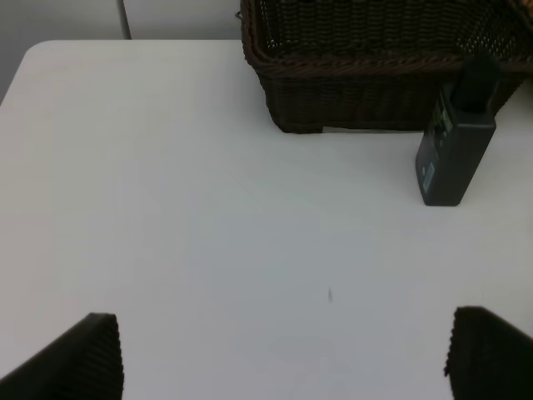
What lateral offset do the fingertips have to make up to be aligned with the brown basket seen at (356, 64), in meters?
Probably 0.075 meters right.
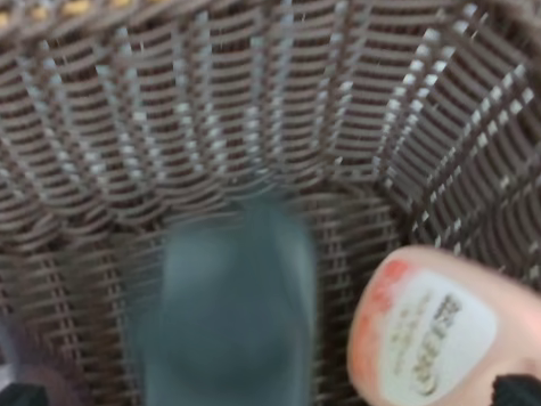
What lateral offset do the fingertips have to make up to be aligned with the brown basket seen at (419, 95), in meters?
Probably 0.053 meters right.
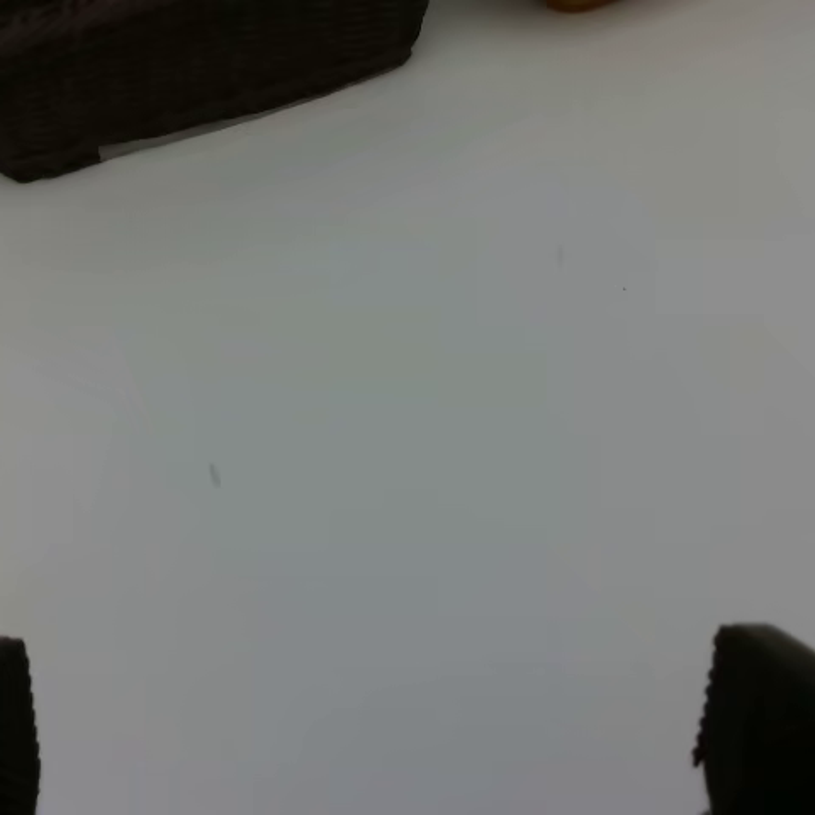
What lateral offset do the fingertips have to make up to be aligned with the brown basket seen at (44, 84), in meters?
Probably 0.132 meters left.
